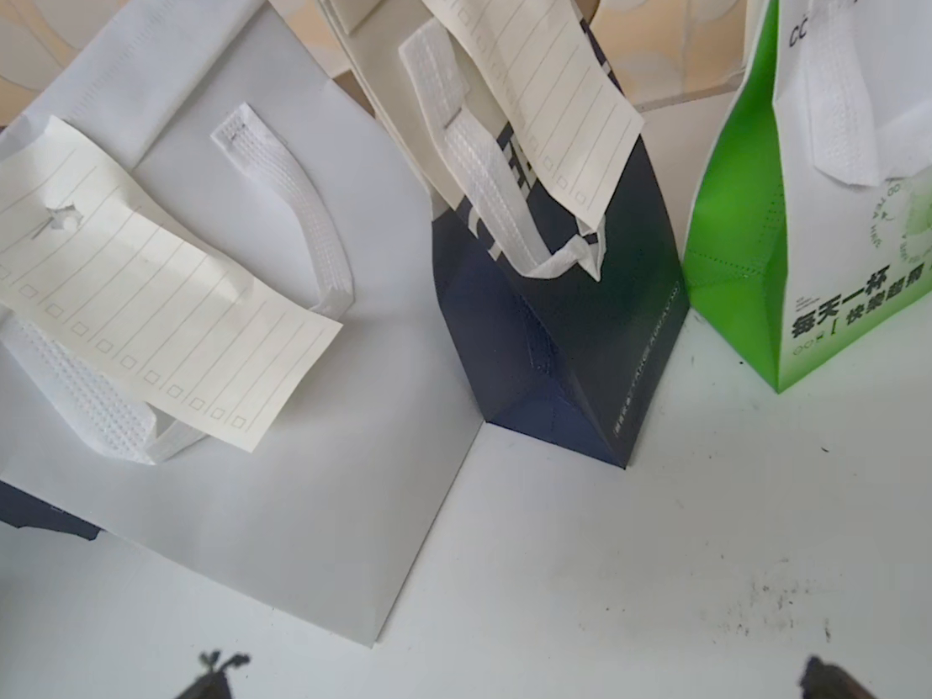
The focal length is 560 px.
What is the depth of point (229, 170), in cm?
24.2
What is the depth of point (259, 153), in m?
0.25
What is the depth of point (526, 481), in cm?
35.6
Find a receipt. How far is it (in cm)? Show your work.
Position in the image: (50, 229)
Opposite edges: (69, 350), (167, 213)
Span in pixels = √((167 - 69)² + (350 - 213)²) = 168 px
Real span ≈ 6.0 cm
Depth = focal length · real span / span in pixels = 560 · 6.0 / 168 = 20.0 cm
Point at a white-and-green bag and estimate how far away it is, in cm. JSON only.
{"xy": [846, 155], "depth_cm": 23.7}
